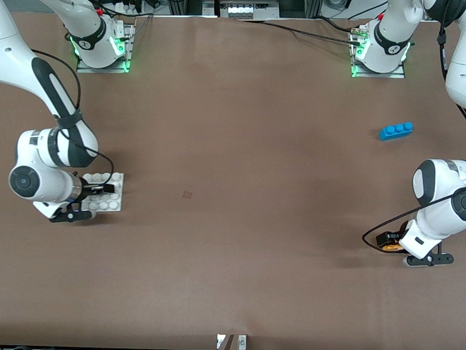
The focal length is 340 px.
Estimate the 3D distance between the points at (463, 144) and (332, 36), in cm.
61.7
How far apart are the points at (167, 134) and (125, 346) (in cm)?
68.0
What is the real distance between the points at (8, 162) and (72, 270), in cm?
45.0
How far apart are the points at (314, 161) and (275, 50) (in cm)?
46.4
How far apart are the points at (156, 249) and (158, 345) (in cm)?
27.1
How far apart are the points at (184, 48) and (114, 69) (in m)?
0.277
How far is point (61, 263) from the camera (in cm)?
104.1
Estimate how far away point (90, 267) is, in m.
1.032
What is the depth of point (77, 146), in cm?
78.7
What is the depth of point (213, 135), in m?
1.184
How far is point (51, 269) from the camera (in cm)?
103.1
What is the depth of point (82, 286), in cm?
101.5
